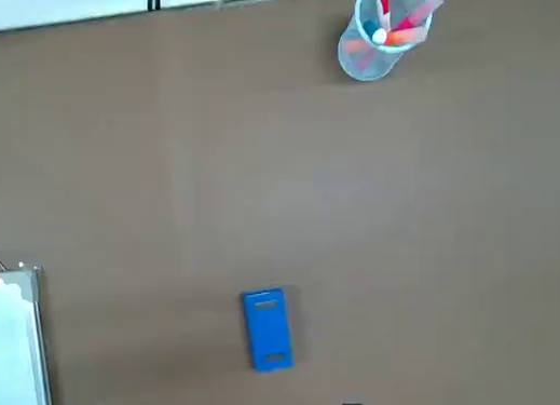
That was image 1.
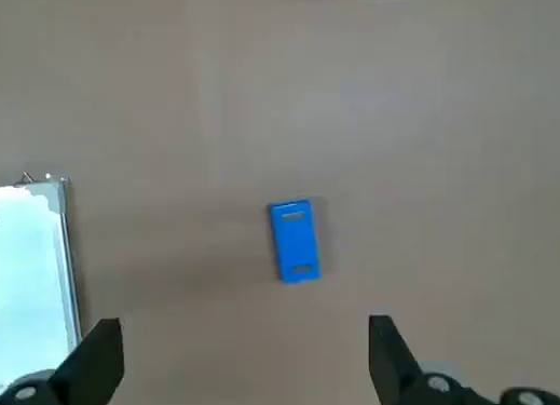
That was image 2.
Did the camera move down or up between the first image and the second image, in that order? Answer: down
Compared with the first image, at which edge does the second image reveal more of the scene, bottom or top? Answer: bottom
